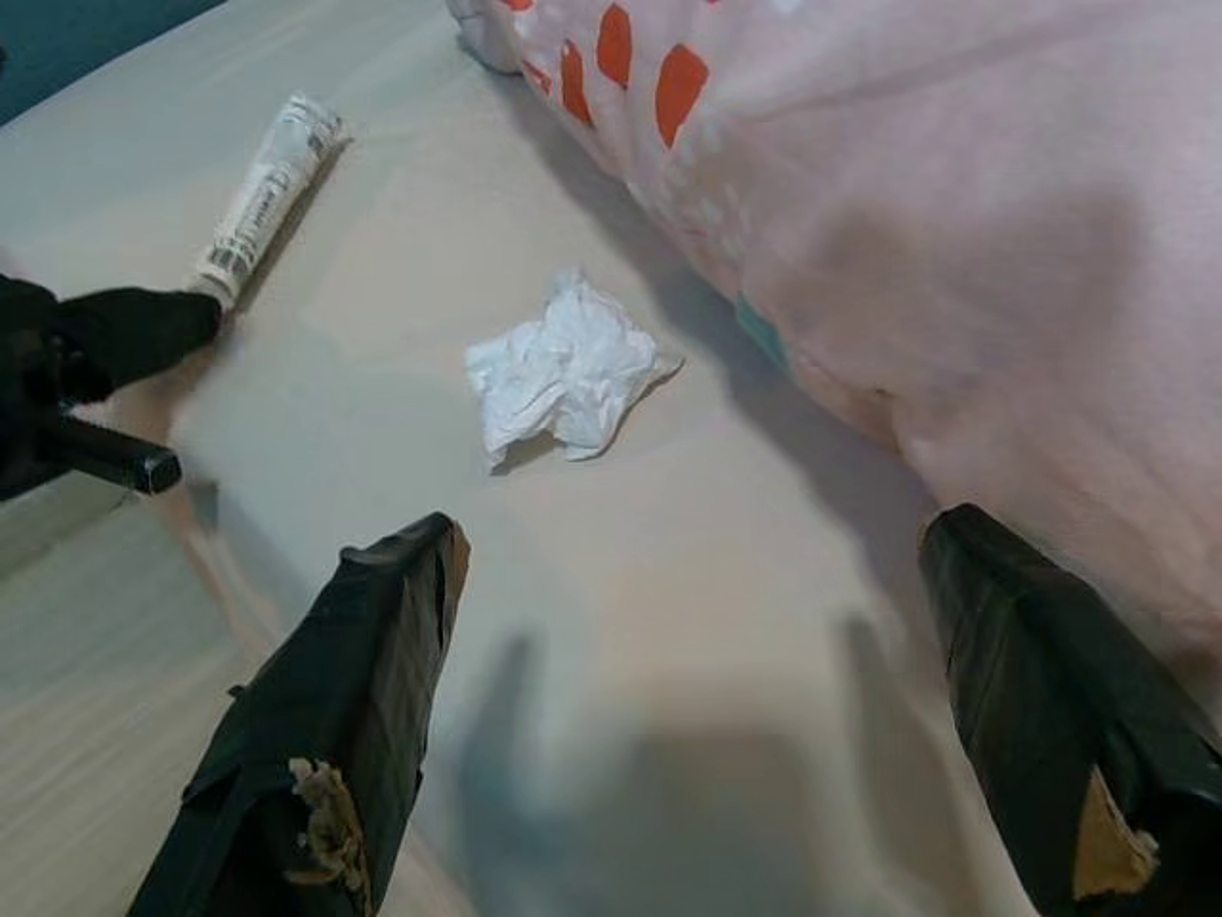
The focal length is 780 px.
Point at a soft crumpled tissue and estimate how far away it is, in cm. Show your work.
Pixel: (564, 369)
Opposite edges: (486, 452), (623, 310)
Size in pixels = sqrt((623 - 486)**2 + (452 - 310)**2) = 197 px
Actual size ~ 5.6 cm
Depth = focal length * actual size / size in pixels = 780 * 5.6 / 197 = 22.2 cm
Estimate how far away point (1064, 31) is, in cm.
8.5
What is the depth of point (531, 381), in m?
0.212
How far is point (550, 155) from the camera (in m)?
0.302
